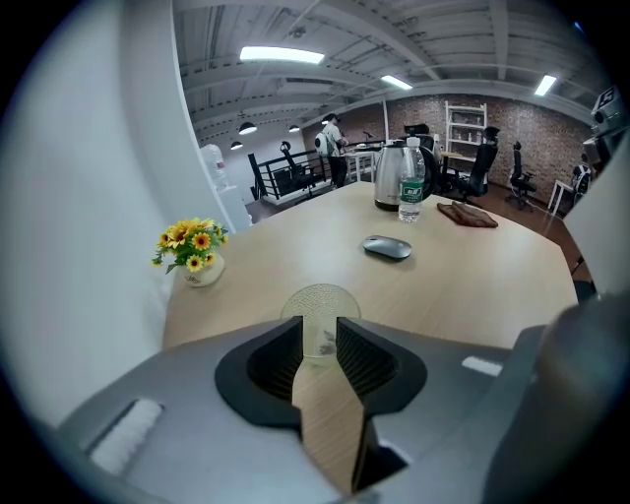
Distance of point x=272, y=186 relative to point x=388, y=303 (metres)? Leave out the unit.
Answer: 3.12
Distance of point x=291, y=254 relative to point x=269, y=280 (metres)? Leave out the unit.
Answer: 0.09
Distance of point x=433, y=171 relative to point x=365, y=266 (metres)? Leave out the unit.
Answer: 0.40
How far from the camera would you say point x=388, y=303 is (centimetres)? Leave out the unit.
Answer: 22
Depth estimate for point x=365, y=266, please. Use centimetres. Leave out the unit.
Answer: 29
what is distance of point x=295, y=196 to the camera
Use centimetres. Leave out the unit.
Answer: 301
